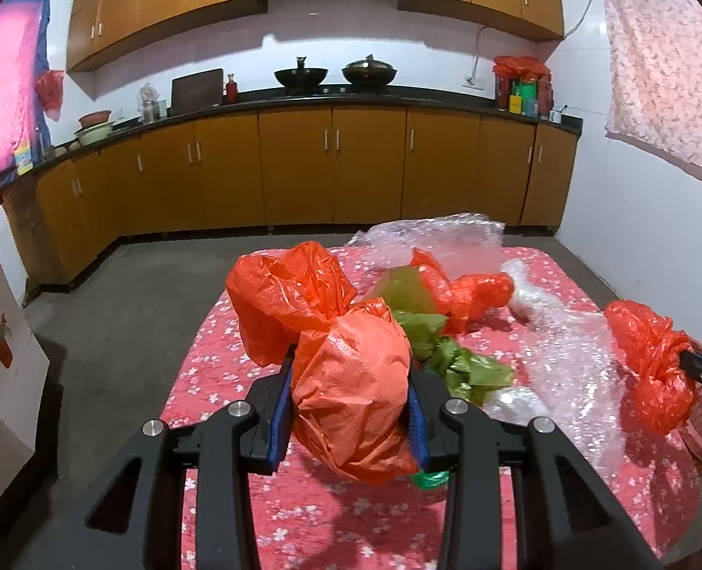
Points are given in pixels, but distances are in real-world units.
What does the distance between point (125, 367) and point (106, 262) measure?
3.610 feet

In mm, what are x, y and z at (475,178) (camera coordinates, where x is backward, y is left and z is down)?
(-1507, -713, -603)

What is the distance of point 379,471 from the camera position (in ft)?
0.266

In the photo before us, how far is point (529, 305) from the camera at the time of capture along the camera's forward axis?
305 mm

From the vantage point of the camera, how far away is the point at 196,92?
5.034 ft

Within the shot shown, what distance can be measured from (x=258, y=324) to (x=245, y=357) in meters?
0.201

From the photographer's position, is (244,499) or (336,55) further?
(336,55)

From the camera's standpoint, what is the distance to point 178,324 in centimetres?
106.9

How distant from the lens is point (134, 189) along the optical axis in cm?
142.6

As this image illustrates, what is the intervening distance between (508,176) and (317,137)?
1.119 m

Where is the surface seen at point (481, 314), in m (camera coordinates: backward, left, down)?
(-0.341, -0.161, 0.037)

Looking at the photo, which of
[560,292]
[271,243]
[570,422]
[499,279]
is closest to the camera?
[570,422]

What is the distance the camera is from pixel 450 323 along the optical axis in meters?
0.313

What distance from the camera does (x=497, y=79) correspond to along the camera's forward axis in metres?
1.525

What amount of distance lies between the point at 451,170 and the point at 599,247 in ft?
3.387

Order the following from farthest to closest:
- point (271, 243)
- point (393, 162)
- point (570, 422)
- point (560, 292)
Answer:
point (271, 243) > point (393, 162) > point (560, 292) > point (570, 422)

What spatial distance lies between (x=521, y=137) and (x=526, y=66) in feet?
2.273

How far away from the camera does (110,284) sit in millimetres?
1274

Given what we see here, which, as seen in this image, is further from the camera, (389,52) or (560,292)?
(389,52)

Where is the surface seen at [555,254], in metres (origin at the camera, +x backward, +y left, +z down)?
(-1.520, -1.269, -0.177)

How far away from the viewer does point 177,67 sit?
1.440 m

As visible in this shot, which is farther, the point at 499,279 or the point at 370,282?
the point at 370,282

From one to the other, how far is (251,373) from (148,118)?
2.184 meters
